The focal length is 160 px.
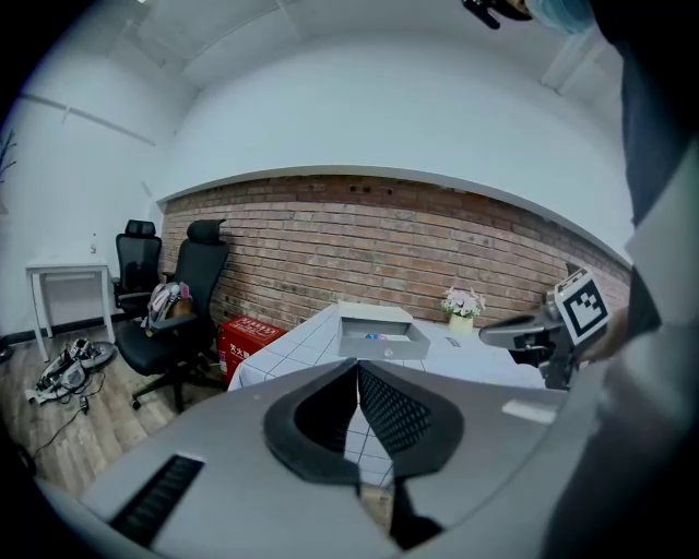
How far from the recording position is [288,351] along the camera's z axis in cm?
36.3

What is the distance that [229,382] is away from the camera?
0.864 metres

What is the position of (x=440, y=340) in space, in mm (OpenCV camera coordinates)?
(335, 232, 552)

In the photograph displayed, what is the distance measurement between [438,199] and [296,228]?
0.779 m

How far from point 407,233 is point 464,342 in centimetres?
55.0

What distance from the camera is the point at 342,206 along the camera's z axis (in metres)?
0.833

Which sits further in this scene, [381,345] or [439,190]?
[439,190]

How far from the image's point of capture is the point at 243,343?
0.772 m

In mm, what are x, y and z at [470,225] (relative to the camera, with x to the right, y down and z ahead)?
(604, -269, 710)

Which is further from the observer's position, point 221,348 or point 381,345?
point 221,348

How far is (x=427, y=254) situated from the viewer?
0.761 meters

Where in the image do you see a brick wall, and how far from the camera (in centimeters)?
(415, 246), 77.0 centimeters

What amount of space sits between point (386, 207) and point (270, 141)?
0.801 meters

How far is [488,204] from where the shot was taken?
68.0 centimetres

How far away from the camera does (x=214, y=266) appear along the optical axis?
81.6cm

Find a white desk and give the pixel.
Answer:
(66, 270)

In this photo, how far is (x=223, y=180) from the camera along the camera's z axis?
0.873m

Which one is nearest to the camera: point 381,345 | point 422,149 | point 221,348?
point 381,345

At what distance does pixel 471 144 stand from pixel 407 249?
61.3 cm
